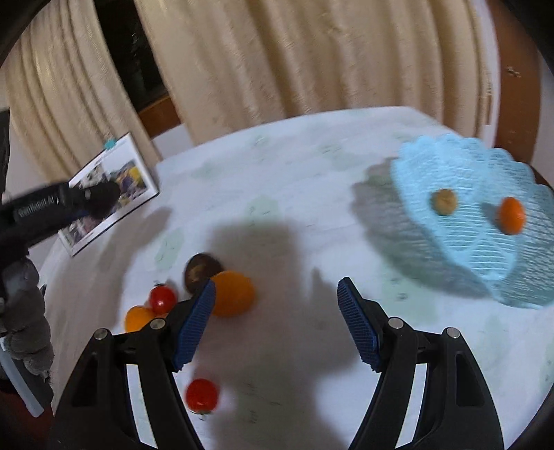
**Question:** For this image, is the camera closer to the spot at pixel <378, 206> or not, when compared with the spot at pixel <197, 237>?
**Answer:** Yep.

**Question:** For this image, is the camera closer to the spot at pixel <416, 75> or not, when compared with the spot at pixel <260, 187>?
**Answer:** Nope.

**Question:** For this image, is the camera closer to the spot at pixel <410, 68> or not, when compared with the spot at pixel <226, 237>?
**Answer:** Nope.

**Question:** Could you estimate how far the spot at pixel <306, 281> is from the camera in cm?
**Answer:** ~16.9 centimetres.

